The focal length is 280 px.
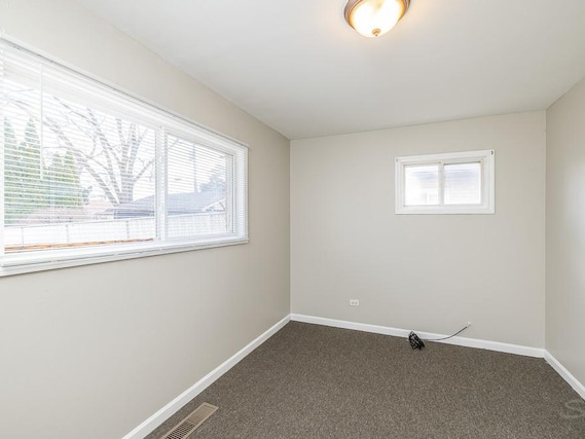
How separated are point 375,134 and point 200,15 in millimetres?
2424

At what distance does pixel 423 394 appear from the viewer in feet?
7.25

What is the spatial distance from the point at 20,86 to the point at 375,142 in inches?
123

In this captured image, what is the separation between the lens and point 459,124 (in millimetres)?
3056

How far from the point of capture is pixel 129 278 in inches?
68.1

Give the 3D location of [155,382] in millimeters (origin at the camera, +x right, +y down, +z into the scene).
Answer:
(-919, 1100, 1895)

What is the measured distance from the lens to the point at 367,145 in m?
3.47

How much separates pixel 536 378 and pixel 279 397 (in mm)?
2209

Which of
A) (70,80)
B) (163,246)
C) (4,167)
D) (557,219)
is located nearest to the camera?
(4,167)

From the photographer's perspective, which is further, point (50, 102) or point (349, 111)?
point (349, 111)

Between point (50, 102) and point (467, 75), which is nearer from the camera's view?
point (50, 102)

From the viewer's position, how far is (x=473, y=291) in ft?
9.92

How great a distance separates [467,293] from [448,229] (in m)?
0.72

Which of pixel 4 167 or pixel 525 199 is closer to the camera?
pixel 4 167

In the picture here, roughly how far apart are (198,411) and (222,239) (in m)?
1.32

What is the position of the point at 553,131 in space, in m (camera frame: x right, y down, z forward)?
(2.45, -0.83, 2.61)

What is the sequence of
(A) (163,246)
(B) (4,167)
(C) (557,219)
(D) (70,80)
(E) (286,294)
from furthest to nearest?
(E) (286,294) → (C) (557,219) → (A) (163,246) → (D) (70,80) → (B) (4,167)

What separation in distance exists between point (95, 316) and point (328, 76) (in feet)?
7.26

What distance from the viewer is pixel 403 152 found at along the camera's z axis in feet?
10.8

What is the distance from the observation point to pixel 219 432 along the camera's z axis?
183 cm

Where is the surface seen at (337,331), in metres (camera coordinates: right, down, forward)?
(0.56, 1.39, 3.47)

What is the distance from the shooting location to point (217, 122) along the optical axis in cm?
248

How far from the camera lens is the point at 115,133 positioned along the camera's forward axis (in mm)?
1705
